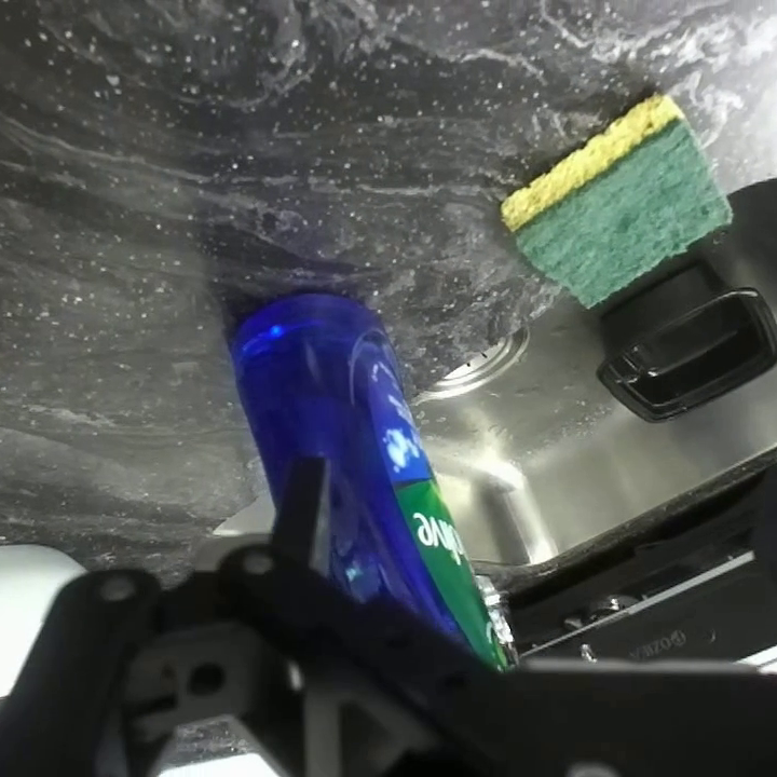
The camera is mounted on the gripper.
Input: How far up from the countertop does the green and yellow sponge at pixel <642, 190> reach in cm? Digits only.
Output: 1.7
